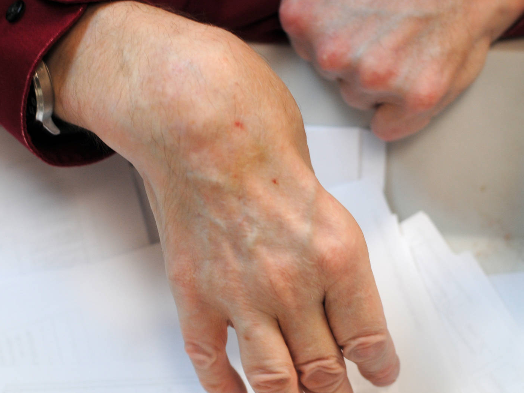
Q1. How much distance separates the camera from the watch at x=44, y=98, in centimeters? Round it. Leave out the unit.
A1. 35

